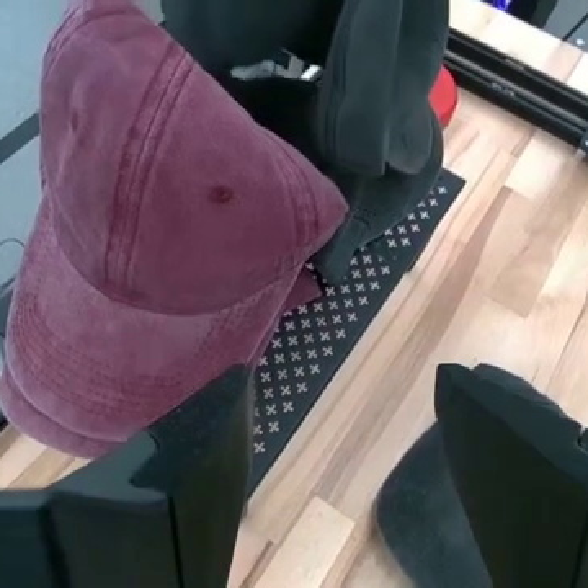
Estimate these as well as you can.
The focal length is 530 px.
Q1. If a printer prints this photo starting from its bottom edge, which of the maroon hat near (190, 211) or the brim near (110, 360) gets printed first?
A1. the brim

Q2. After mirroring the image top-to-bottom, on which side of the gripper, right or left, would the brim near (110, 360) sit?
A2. left

